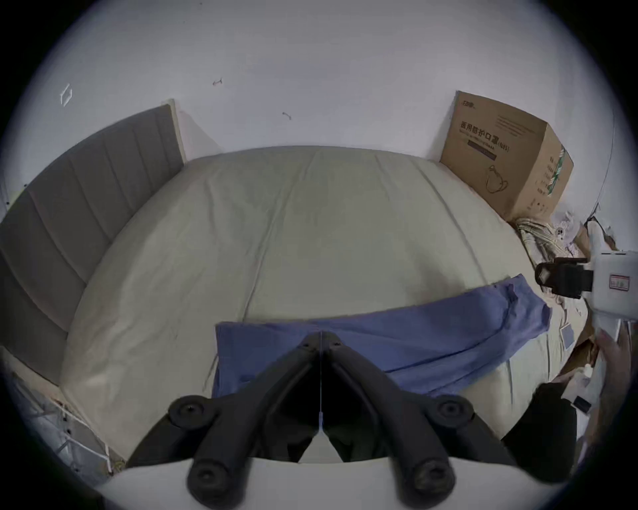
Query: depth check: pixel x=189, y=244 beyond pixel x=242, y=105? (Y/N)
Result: N
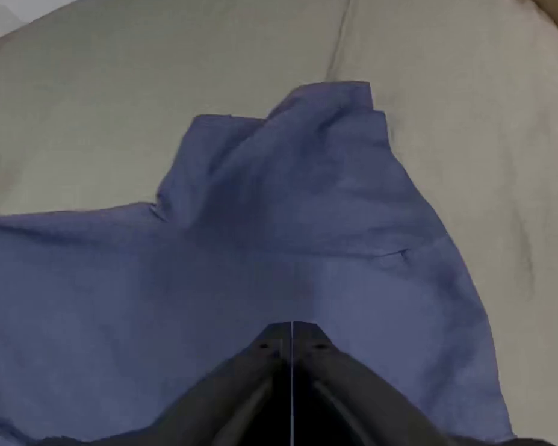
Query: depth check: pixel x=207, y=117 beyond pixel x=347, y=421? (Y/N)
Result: Y
